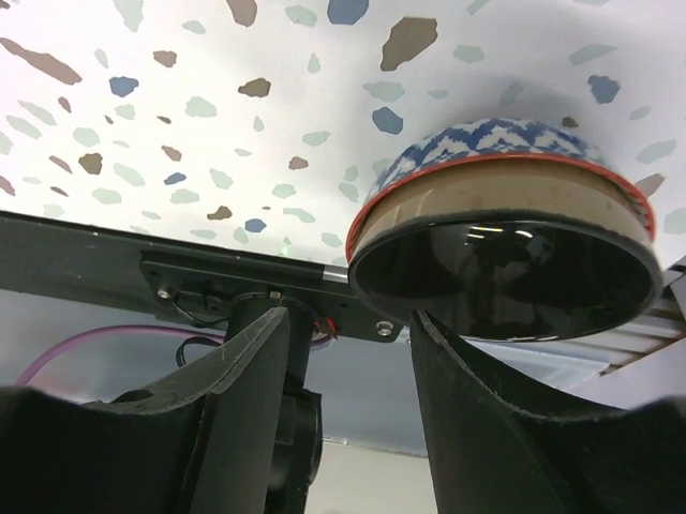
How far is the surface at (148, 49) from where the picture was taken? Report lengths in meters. 0.173 m, roughly.
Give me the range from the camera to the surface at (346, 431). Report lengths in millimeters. Looks like 671 mm.
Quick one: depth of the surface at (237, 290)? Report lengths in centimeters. About 30.6 cm.
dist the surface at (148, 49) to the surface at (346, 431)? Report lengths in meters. Estimated: 0.617 m.
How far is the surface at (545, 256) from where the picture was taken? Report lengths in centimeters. Around 19.2 cm.
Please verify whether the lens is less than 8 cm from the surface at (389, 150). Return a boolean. False
